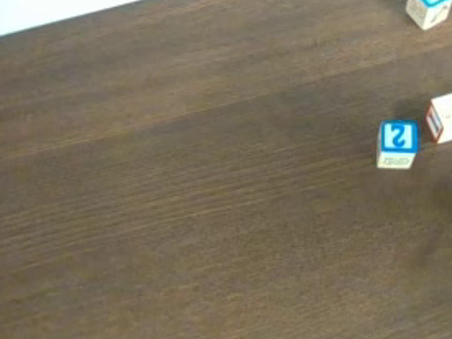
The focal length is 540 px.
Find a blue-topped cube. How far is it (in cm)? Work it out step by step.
Location: (396, 140)
Edge pixels: (397, 120), (397, 168)
Size in the image = 168 − 120 = 48 px
True size ≈ 4.0 cm
Distance from the camera = focal length × true size / size in the image = 540 × 4.0 / 48 = 45.0 cm
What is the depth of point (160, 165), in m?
0.482
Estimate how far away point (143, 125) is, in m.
0.496
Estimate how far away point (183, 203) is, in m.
0.468
